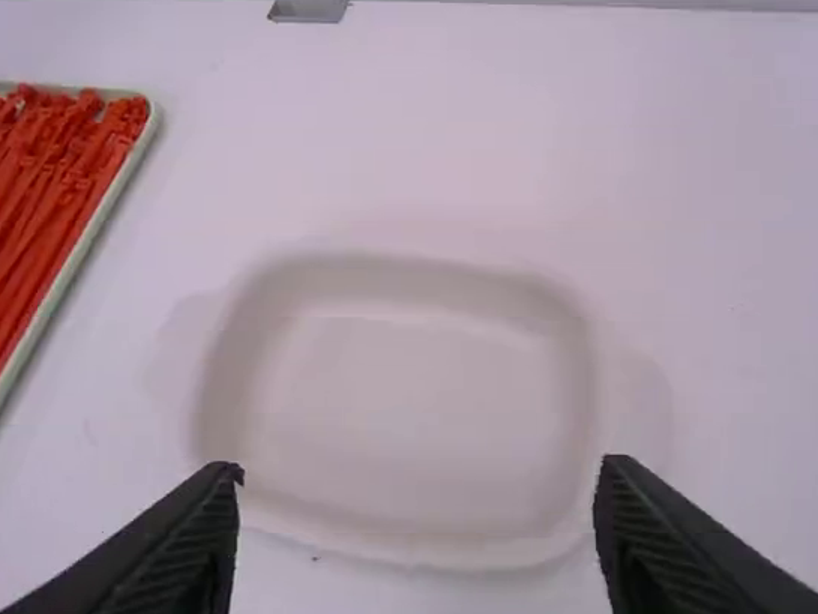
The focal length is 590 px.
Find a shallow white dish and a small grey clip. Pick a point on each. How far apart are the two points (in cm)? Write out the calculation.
Shallow white dish: at (401, 403), depth ≈ 30.1 cm
Small grey clip: at (287, 9), depth ≈ 49.7 cm
Difference across the image ≈ 30.8 cm
Depth difference = 49.7 - 30.1 = 19.6 cm
Total distance = sqrt(difference across the image^2 + depth difference^2) = sqrt(30.8^2 + 19.6^2) = 36.5 cm
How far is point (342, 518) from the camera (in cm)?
27.5
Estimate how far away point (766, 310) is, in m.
0.312
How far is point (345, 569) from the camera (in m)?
0.264
